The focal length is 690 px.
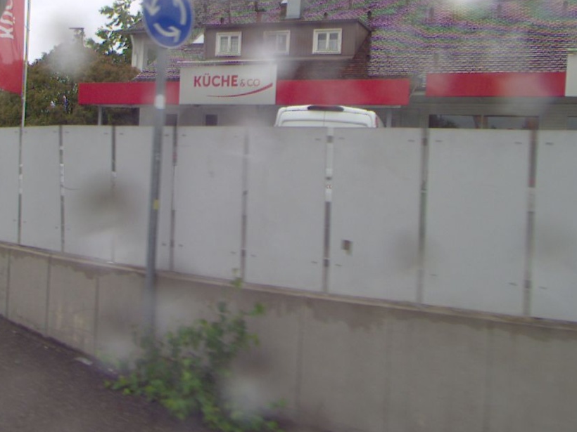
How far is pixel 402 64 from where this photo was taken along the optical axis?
69.0ft

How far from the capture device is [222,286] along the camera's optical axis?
13.7 ft

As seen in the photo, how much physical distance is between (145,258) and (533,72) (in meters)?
17.0

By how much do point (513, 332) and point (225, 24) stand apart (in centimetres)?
240

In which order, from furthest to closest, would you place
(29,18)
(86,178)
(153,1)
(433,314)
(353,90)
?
(29,18) > (353,90) > (86,178) > (153,1) > (433,314)

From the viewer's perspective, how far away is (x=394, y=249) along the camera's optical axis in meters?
3.85

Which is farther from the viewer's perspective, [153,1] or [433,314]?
[153,1]

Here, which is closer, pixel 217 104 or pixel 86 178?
pixel 86 178

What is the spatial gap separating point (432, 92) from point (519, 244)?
16028 millimetres

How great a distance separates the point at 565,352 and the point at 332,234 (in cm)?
125

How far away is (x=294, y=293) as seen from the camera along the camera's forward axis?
13.3 ft

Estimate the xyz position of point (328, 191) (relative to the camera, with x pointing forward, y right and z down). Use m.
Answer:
(3.96, 0.22, -0.14)

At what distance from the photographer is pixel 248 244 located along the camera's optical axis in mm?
4144

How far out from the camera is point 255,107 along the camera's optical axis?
746 inches

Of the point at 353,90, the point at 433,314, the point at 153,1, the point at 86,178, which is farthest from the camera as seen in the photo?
the point at 353,90

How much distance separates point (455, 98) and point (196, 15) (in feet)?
54.2

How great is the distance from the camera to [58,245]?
4948mm

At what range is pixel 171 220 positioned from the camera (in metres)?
4.40

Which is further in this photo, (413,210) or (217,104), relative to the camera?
(217,104)

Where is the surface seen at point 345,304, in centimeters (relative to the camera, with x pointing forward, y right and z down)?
(386, 30, 46)

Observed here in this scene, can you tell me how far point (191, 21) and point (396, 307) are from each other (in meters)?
2.10

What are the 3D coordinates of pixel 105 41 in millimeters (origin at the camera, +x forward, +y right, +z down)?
(37911, -10323, -9513)

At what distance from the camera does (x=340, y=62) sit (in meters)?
21.9
